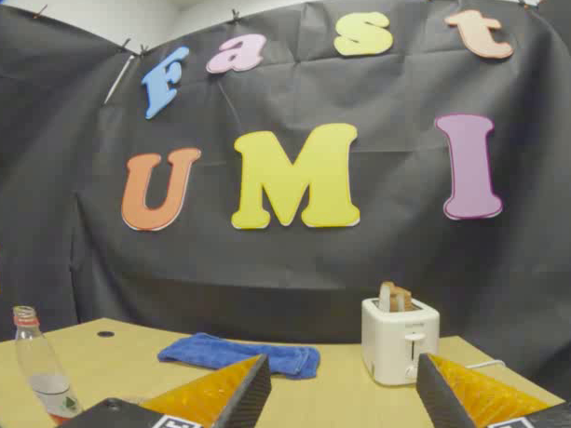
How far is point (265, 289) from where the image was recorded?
813 mm

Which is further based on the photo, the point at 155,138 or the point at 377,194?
the point at 155,138

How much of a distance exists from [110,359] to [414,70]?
48.31 inches

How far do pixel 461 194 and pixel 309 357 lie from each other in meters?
0.59

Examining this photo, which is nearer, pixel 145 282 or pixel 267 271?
pixel 267 271

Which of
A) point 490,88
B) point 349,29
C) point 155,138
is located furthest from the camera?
point 155,138

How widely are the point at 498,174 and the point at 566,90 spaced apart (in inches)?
16.56

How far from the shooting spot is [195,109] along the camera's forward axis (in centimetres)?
102.8

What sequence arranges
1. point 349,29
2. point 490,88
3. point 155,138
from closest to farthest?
point 490,88, point 349,29, point 155,138

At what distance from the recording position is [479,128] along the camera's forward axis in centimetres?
66.9

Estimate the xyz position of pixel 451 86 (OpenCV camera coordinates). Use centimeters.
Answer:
(44.8, -43.4, 72.0)

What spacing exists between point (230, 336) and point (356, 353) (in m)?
0.38

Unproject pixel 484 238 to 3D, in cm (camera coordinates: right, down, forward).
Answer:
(49.5, 5.8, 64.8)

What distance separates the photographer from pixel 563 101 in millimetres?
553

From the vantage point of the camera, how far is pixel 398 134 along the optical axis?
2.484 feet

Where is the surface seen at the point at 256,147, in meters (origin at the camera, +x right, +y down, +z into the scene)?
(-0.090, -0.228, 0.903)

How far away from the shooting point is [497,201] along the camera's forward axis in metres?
0.63

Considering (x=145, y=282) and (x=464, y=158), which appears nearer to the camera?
(x=464, y=158)

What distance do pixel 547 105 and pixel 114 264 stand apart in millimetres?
1550

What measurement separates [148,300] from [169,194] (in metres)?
0.41

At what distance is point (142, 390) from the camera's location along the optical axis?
18.23 inches

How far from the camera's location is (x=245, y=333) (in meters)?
0.82

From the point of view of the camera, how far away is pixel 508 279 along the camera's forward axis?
609 mm
